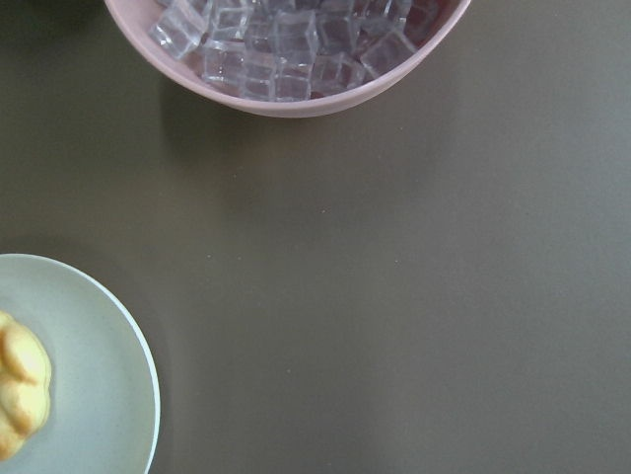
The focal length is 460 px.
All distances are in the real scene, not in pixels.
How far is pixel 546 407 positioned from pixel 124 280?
292 millimetres

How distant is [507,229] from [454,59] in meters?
0.118

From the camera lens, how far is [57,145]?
0.330 meters

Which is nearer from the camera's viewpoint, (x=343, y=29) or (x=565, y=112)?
(x=343, y=29)

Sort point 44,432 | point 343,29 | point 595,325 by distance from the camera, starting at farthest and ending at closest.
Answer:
point 44,432 → point 595,325 → point 343,29

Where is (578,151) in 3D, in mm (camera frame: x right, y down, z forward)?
(169, -54, 294)

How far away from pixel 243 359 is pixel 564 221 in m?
0.229

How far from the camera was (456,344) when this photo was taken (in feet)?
0.968

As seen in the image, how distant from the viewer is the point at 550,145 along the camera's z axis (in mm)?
296

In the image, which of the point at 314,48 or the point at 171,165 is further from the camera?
the point at 171,165

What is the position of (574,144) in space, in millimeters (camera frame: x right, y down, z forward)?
(167, -59, 295)

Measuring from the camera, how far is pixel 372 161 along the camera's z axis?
30.7 cm

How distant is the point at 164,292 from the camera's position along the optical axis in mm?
317

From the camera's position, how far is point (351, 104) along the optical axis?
0.243 m

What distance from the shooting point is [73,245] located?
1.068ft

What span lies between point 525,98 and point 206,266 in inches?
9.47

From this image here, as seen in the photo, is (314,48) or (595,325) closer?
(314,48)

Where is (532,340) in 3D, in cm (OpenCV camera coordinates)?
(13.8, 6.7, 29.1)

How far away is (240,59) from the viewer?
264mm

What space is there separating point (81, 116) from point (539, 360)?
355mm

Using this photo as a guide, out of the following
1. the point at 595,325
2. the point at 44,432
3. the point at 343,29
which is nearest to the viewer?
the point at 343,29

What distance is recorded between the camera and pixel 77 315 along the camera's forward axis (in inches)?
12.45

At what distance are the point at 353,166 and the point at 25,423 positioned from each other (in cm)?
27.3
